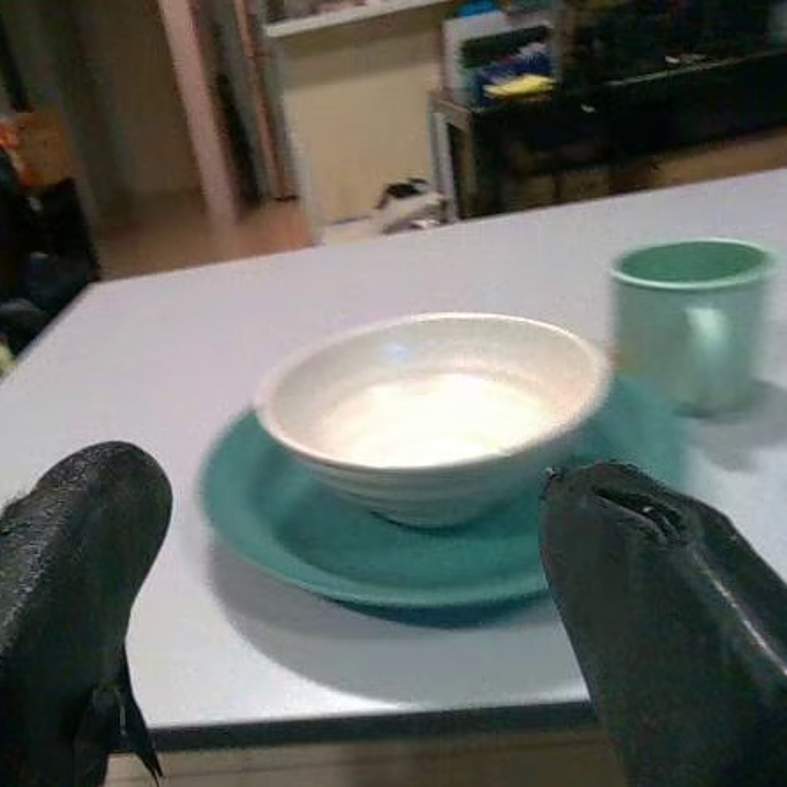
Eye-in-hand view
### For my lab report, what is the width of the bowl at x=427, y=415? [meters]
approx. 0.14 meters

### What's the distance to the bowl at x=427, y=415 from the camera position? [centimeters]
approx. 38 centimeters

